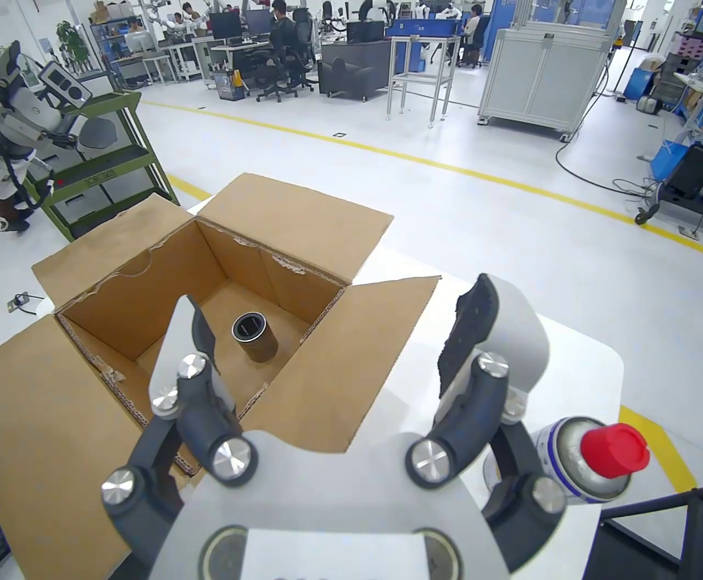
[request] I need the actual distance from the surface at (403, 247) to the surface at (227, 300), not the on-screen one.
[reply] 3.9 ft.
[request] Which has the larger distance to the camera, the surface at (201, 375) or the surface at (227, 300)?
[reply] The surface at (227, 300).
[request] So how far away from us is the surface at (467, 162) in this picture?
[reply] 7.3 ft.
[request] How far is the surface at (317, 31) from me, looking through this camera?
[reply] 13.0 ft.
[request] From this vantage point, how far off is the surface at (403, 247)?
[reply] 5.0 ft.
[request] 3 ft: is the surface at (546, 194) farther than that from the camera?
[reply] Yes.
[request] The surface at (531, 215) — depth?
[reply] 5.4 ft.
